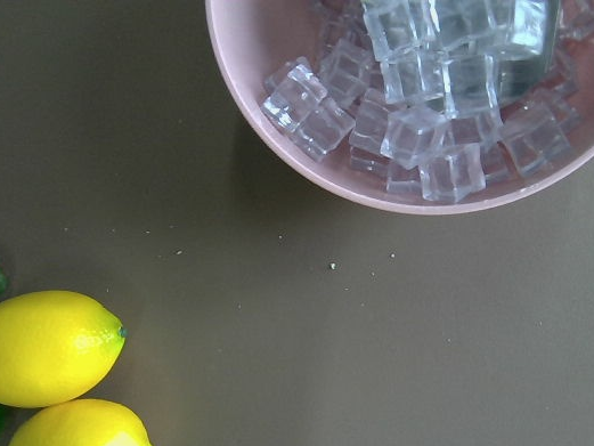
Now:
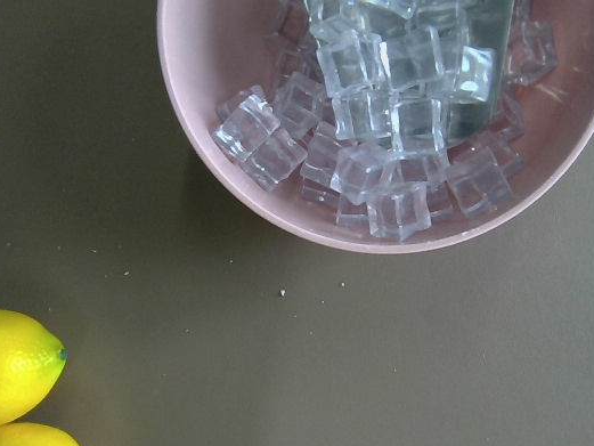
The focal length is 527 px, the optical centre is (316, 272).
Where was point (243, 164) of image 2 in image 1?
[292, 135]
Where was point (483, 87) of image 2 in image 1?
[537, 40]
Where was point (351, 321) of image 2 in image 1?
[402, 292]
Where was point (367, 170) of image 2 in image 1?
[419, 132]
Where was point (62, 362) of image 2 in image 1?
[122, 339]
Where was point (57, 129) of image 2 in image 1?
[107, 114]
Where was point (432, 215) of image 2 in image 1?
[486, 177]
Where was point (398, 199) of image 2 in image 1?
[452, 159]
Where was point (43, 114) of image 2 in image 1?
[94, 100]
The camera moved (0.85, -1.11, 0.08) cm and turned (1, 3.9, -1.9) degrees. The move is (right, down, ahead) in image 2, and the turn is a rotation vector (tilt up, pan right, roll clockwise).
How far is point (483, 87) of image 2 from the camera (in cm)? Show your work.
Match in image 1: (537, 40)
Lens distortion: small
Corrected for the turn = (537, 40) rotated by (-1, -3.9, 1.9) degrees = (502, 63)
Disparity in y = 63 - 87 = -24 px
Pixels from centre = 63 - 272 = -209 px
Depth = (focal length * move down - pixels from centre * move ahead) / disparity = (527 * (-1.11) - (-209) * 0.08) / (-24) = (-584.97 - (-16.72)) / (-24) = -568.25 / (-24) = 23.7 cm
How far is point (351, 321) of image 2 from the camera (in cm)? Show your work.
Match in image 1: (402, 292)
Lens distortion: small
Corrected for the turn = (402, 292) rotated by (-1, -3.9, 1.9) degrees = (365, 303)
Disparity in y = 303 - 321 = -18 px
Pixels from centre = 303 - 272 = 31 px
Depth = (focal length * move down - pixels from centre * move ahead) / disparity = (527 * (-1.11) - 31 * 0.08) / (-18) = (-584.97 - 2.48) / (-18) = -587.45 / (-18) = 32.6 cm
